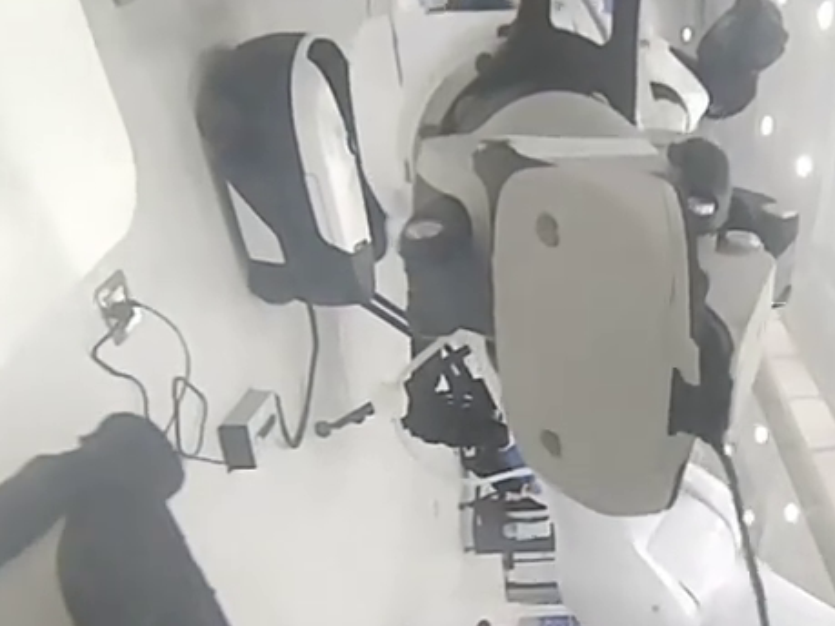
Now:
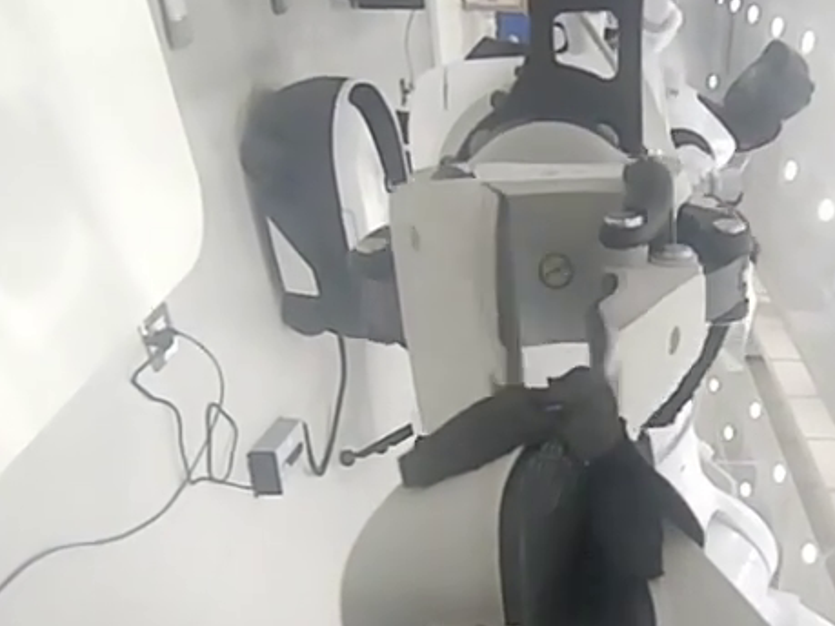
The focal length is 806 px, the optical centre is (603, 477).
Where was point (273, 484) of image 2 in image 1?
[246, 458]
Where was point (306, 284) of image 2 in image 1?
[271, 252]
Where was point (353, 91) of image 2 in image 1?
[312, 48]
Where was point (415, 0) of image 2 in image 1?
out of view
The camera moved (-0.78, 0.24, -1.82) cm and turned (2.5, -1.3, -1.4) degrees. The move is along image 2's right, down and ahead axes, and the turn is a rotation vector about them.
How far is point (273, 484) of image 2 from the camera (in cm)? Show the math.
Same point in image 1: (246, 458)
Lens distortion: small
With the camera's turn undone = (246, 458) rotated by (-2.5, 1.3, 1.4) degrees = (268, 485)
Shift in x = 268 - 273 = -5 px, too small to triangulate
Estimated depth ≈ 224.8 cm
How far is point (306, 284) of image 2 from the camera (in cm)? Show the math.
Same point in image 1: (271, 252)
Lens distortion: small
With the camera's turn undone = (271, 252) rotated by (-2.5, 1.3, 1.4) degrees = (301, 284)
Shift in x = 301 - 306 = -5 px, too small to triangulate
Estimated depth ≈ 225.8 cm
